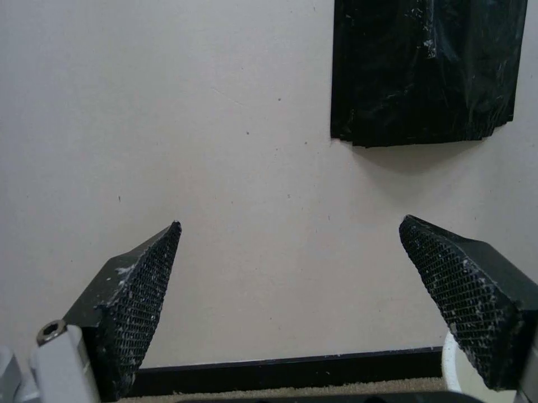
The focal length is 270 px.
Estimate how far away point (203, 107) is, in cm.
50.8
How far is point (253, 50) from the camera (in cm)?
48.6
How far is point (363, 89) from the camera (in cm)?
47.6
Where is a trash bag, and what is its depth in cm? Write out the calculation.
Position in the image: (425, 69)
Edges: (333, 73), (517, 73)
Size in pixels = 517 - 333 = 184 px
Physical size ≈ 31.7 cm
Distance from the camera = focal length × physical size / size in pixels = 270 × 31.7 / 184 = 46.5 cm
